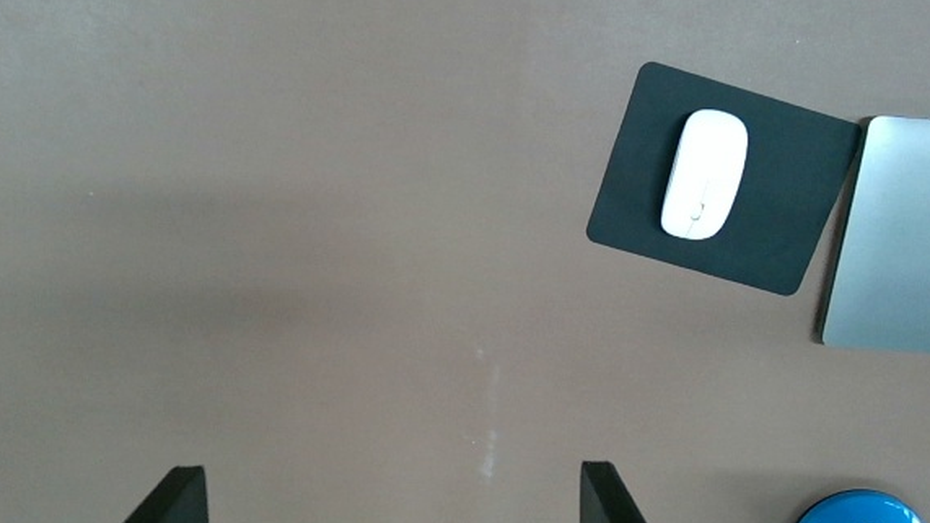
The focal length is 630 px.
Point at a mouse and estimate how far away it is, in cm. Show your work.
Position in the image: (704, 180)
Endpoints: (689, 238), (723, 111)
Apparent size = √((723 − 689)² + (238 − 111)²) = 131 px
Actual size ≈ 11.0 cm
Depth = focal length × actual size / apparent size = 630 × 11.0 / 131 = 52.9 cm
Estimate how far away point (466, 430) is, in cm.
60.8
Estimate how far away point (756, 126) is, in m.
0.545
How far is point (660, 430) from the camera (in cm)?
61.0
